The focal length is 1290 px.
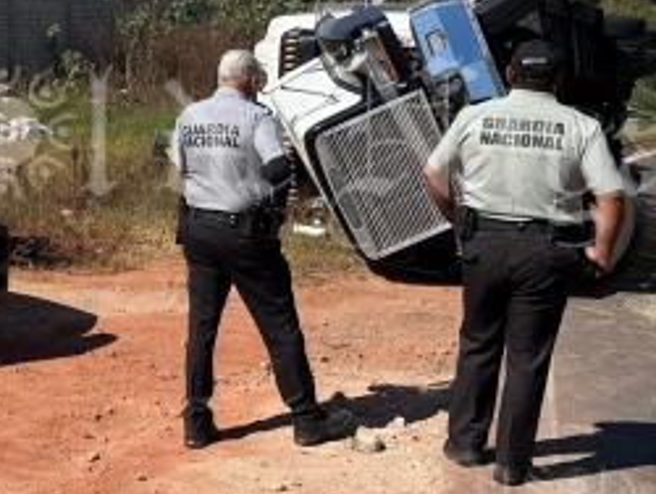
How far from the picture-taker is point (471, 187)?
5.08m

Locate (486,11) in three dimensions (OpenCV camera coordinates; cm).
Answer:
(116, -173, 957)

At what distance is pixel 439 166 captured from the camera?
521cm

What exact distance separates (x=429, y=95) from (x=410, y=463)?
4363mm

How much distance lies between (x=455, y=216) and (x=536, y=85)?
0.62m

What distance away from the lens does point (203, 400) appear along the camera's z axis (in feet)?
18.4

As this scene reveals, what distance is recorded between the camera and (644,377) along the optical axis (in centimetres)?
731

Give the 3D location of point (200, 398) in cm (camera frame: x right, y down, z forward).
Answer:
(-55, 65, 561)

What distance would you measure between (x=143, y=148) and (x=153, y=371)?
6136 millimetres

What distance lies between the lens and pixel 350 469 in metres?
5.40

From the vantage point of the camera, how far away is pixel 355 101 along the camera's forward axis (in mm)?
9367

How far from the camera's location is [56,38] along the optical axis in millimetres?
23903

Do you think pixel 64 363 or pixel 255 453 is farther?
pixel 64 363

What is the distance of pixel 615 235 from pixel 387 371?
2376 millimetres

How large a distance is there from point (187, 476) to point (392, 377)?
1921 mm

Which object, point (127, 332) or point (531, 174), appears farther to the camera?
point (127, 332)

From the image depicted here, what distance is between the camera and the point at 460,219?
5.16m

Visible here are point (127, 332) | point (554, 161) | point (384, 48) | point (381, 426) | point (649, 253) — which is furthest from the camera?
point (649, 253)

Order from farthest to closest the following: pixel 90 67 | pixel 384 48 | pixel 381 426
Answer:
1. pixel 90 67
2. pixel 384 48
3. pixel 381 426

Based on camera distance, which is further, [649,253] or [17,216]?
[649,253]

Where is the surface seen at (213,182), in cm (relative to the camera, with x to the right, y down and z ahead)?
(-48, -27, 540)

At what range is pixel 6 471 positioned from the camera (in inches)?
206

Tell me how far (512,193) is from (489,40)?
4.85m
